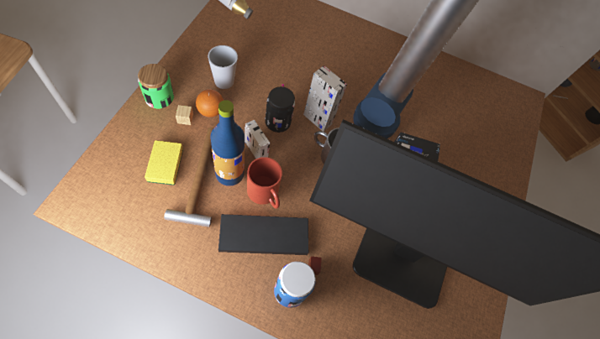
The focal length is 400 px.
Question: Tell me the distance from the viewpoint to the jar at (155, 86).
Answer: 1018 mm.

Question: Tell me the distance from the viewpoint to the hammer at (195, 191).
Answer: 981 mm.

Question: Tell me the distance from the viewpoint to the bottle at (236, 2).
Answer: 1116 mm.

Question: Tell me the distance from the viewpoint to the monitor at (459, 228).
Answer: 748 mm.

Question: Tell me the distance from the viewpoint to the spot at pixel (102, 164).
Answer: 1007 mm.

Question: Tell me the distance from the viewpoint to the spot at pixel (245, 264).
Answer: 943 mm.

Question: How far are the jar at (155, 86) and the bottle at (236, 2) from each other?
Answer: 336 mm.

